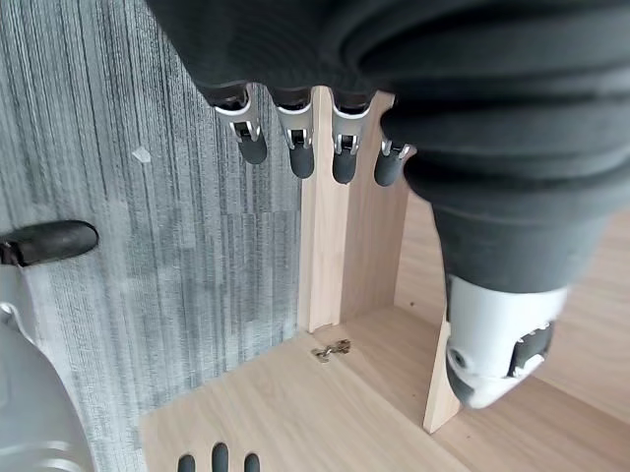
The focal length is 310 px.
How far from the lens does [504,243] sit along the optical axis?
0.058 meters

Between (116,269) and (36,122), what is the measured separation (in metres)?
0.248

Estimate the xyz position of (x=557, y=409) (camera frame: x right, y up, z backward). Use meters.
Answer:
(0.430, -0.285, -0.559)

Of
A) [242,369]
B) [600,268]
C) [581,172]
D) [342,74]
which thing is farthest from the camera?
[242,369]

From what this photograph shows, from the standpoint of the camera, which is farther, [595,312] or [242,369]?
[242,369]

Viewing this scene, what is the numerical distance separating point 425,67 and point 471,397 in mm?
82

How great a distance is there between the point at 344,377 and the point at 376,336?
0.156m

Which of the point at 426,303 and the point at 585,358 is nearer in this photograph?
the point at 585,358

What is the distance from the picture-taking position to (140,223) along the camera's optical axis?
554 millimetres

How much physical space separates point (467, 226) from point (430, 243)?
78.2 centimetres

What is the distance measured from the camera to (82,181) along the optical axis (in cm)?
49.1

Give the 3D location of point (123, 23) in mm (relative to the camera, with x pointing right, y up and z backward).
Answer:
(-300, 350, -466)

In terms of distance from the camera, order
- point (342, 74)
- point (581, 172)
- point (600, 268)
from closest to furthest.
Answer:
point (581, 172)
point (342, 74)
point (600, 268)

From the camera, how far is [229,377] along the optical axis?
68.9 cm

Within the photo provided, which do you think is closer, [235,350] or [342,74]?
[342,74]

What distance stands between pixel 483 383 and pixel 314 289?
666 mm

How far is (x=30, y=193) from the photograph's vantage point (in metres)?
0.458

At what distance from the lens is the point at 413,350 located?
0.710m

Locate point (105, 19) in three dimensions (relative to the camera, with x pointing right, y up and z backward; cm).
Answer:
(-31.9, 34.8, -45.4)

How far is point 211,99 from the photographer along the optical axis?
4.31 inches

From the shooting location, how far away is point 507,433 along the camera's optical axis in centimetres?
51.9

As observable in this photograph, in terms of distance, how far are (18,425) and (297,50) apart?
0.743ft

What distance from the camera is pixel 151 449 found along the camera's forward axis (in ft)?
1.756
